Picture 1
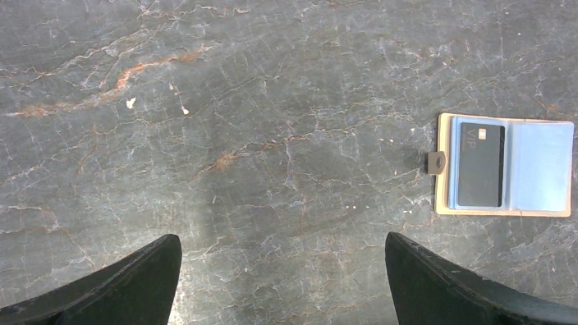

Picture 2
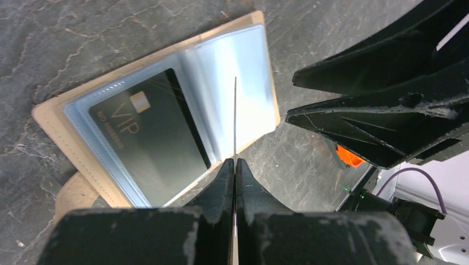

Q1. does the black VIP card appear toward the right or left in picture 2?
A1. Left.

